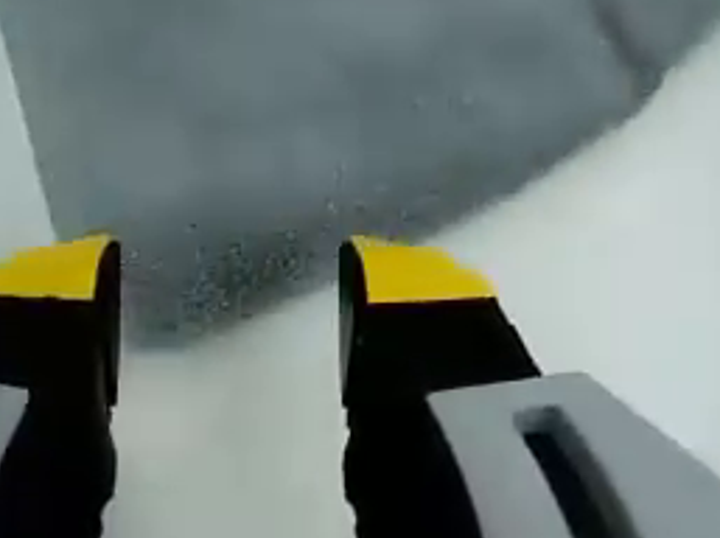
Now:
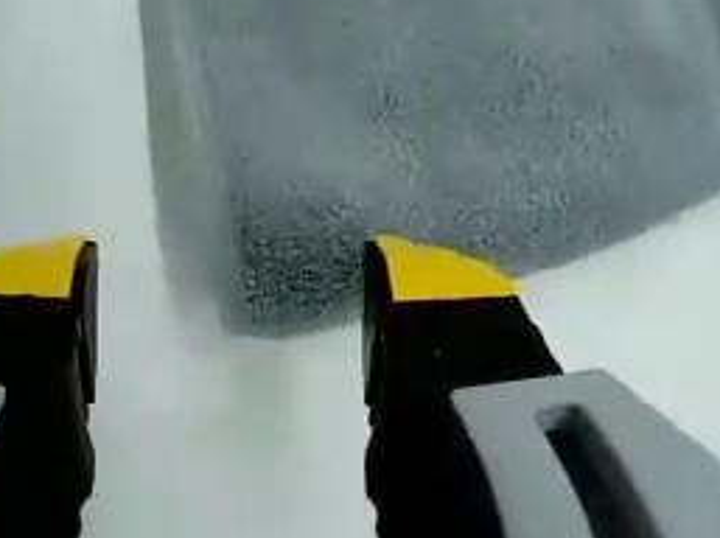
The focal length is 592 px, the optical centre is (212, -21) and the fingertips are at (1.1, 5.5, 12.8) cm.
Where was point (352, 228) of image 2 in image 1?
[218, 239]
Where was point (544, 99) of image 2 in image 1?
[393, 86]
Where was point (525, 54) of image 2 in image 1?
[368, 48]
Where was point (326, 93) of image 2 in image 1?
[183, 123]
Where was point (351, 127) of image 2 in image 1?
[210, 148]
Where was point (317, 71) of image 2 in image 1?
[173, 105]
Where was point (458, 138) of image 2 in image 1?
[314, 140]
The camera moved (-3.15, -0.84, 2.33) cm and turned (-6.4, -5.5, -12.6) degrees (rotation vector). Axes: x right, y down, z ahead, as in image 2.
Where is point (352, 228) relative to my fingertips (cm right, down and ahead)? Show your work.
Match in image 1: (218, 239)
Lens distortion: too large to triangulate
Estimated depth ~ 14.5 cm
Right of the camera ~ 3.7 cm
Down from the camera ~ 6.7 cm
Offset = (right, down, depth) - fingertips = (3.7, 6.7, 14.5) - (1.1, 5.5, 12.8) = (2.6, 1.2, 1.7) cm
Between the fingers? no
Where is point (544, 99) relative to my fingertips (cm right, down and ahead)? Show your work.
Match in image 1: (393, 86)
Lens distortion: too large to triangulate
Estimated depth ~ 15.1 cm
Right of the camera ~ 9.7 cm
Down from the camera ~ 3.5 cm
Offset = (right, down, depth) - fingertips = (9.7, 3.5, 15.1) - (1.1, 5.5, 12.8) = (8.6, -2.0, 2.3) cm
Between the fingers? no
